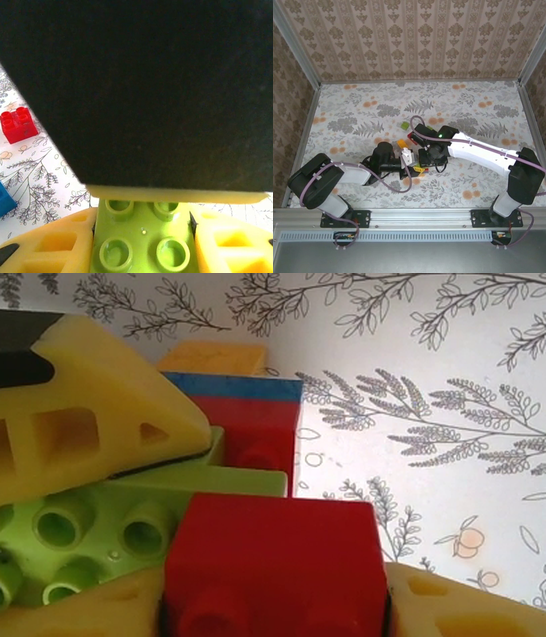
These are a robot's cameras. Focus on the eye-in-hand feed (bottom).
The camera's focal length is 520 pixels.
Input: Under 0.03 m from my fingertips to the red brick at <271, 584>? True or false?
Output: True
